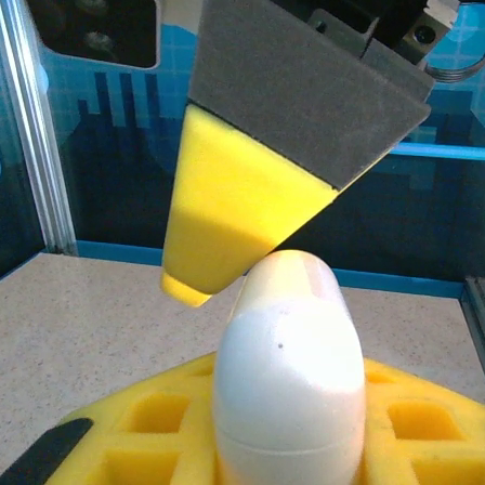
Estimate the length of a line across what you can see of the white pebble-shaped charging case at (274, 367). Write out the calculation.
True size ≈ 1.9 cm
Endpoints: (214, 367), (363, 367)
Apparent size = 363 − 214 = 149 px
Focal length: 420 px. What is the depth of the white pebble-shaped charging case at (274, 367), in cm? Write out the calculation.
Distance = focal length × true size / apparent size = 420 × 1.9 / 149 = 5.4 cm
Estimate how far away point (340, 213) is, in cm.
67.7
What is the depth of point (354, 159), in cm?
8.8
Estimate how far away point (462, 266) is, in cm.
67.3
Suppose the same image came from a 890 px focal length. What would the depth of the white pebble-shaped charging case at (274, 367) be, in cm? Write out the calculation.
Distance = focal length × true size / apparent size = 890 × 1.9 / 149 = 11.3 cm
